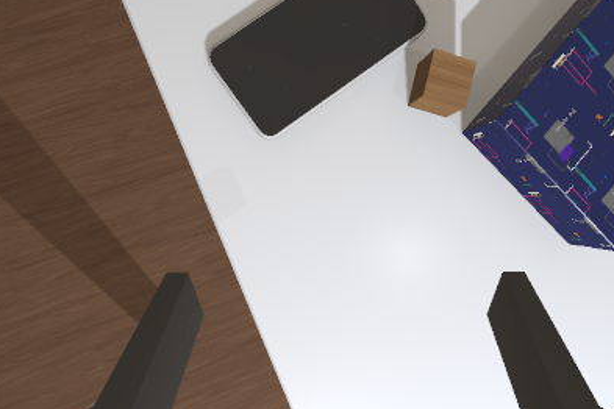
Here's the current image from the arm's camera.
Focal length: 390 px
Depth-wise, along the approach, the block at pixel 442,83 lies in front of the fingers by 19.5 cm.
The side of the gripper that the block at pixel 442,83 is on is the right.
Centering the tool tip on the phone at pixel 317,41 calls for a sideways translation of 1.9 cm left.
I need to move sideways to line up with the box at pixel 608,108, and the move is 18.8 cm right.
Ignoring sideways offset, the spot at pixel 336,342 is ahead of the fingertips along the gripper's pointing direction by 9.9 cm.
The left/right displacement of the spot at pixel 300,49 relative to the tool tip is 3.1 cm left.
